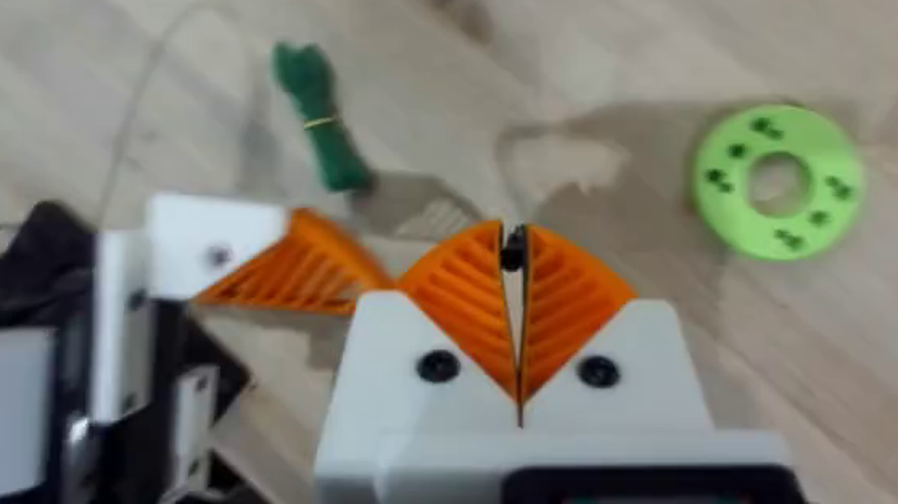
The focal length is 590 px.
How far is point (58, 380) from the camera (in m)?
0.21
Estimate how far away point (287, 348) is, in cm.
41.8
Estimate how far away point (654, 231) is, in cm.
36.7
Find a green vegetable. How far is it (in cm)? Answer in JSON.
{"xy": [321, 115], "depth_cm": 37.4}
